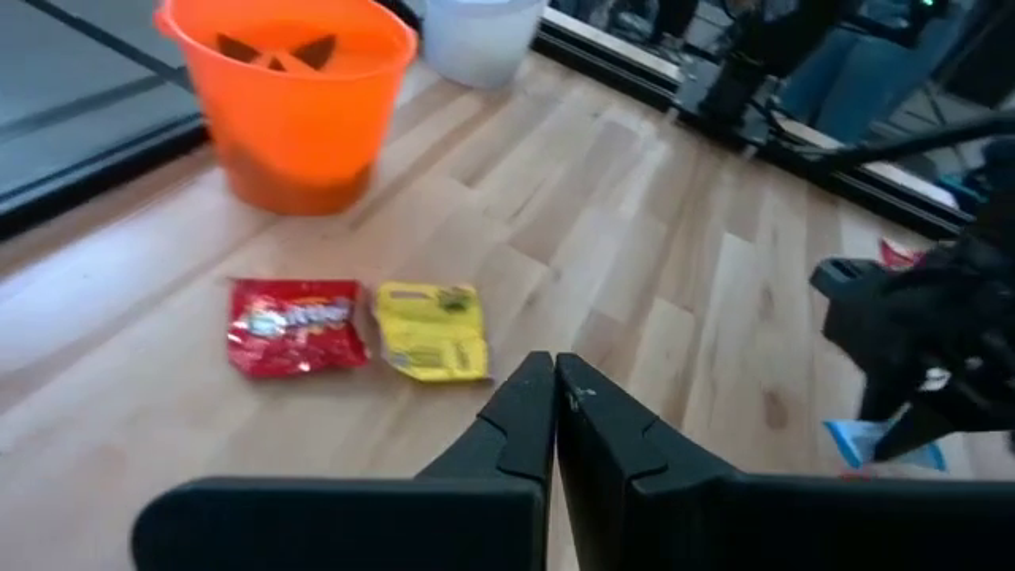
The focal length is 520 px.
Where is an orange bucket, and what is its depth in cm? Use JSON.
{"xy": [308, 38], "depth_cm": 39.4}
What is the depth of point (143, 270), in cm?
30.8
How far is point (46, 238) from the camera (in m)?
0.305
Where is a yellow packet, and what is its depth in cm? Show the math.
Pixel: (428, 314)
Endpoints: (381, 332), (482, 332)
Size in pixels = 482 - 381 = 101 px
Physical size ≈ 6.5 cm
Distance from the camera = focal length · physical size / size in pixels = 520 · 6.5 / 101 = 33.5 cm
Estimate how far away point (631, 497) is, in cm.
5.9
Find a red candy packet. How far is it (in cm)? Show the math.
Pixel: (294, 338)
Endpoints: (229, 328), (352, 328)
Size in pixels = 352 - 229 = 123 px
Physical size ≈ 6.9 cm
Distance from the camera = focal length · physical size / size in pixels = 520 · 6.9 / 123 = 29.2 cm
